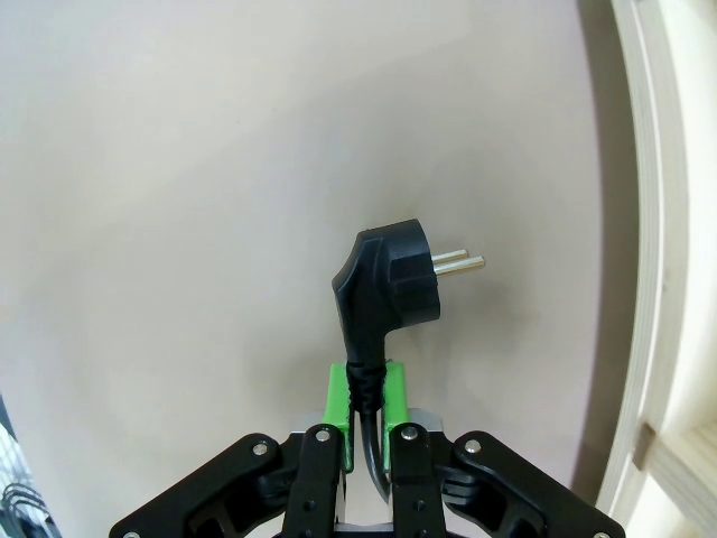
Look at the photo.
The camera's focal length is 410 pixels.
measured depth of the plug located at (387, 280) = 11.9 cm.
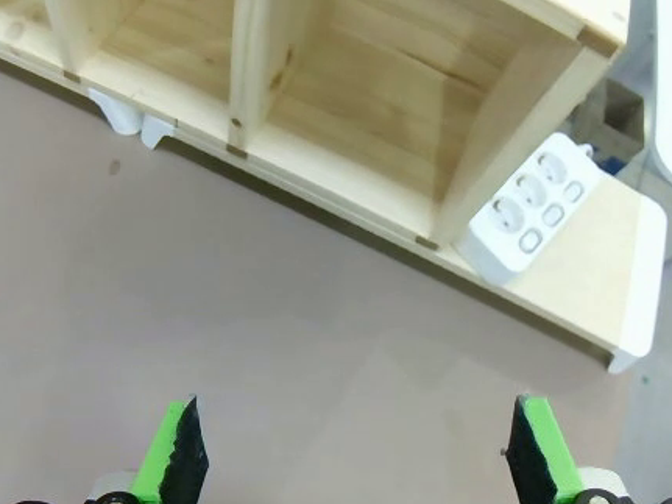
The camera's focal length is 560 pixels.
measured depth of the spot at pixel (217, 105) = 50.1 cm.
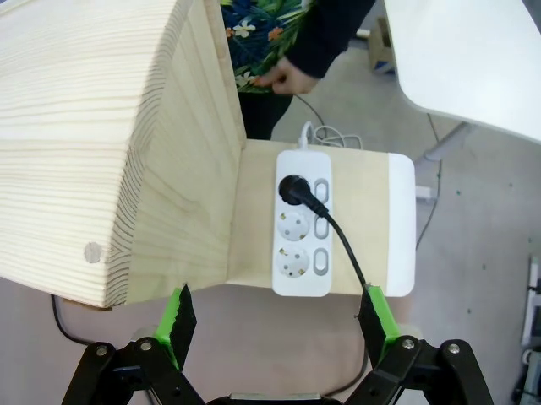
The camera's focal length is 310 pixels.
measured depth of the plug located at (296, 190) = 35.6 cm.
